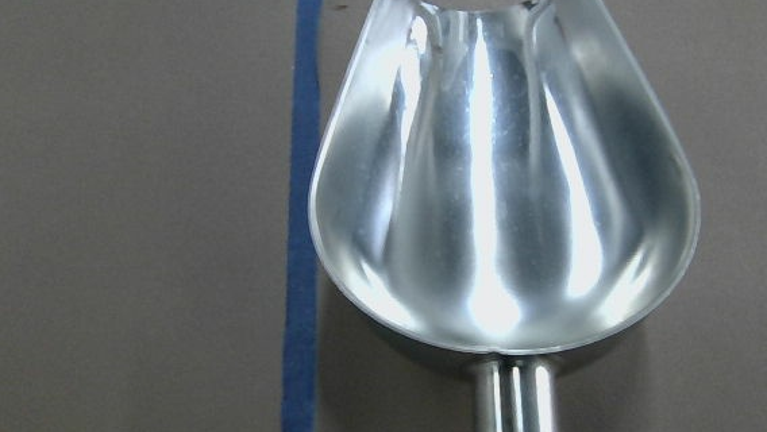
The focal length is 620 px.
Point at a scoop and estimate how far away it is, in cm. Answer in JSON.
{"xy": [505, 196], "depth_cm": 19.4}
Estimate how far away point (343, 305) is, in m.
0.195
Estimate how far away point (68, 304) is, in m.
0.197
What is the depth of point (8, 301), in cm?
19.7
